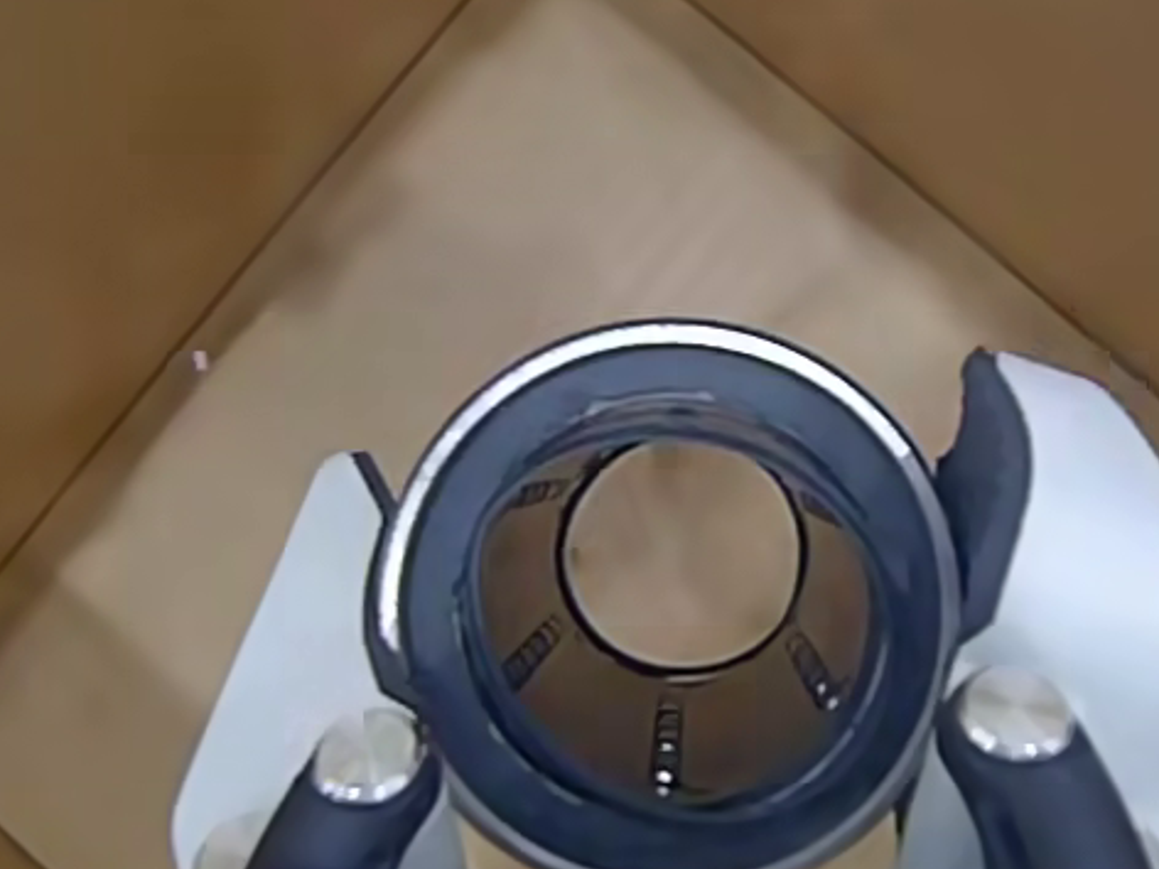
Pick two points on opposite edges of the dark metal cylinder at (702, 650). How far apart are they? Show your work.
Real span ≈ 4.7 cm
Opposite edges: (517, 361), (834, 855)
Span in pixels = sqrt((834 - 517)^2 + (855 - 361)^2) = 587 px
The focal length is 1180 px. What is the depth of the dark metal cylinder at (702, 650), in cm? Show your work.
Depth = focal length * real span / span in pixels = 1180 * 4.7 / 587 = 9.4 cm
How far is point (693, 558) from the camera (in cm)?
22.7
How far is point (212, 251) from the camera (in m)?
0.215
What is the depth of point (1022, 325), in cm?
22.4
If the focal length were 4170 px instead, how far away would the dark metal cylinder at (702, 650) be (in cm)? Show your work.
Depth = focal length * real span / span in pixels = 4170 * 4.7 / 587 = 33.4 cm
